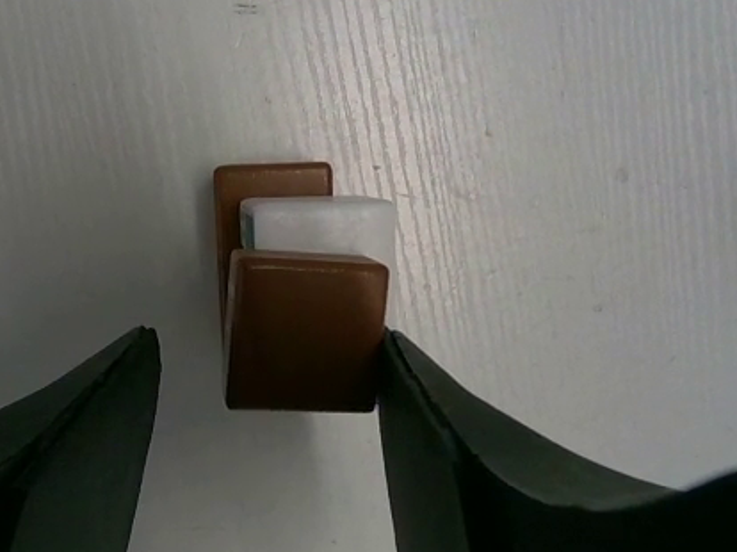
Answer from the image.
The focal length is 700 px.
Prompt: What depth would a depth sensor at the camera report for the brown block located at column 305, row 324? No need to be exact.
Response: 137 millimeters.

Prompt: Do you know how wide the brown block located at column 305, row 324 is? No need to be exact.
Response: 31 millimeters, roughly.

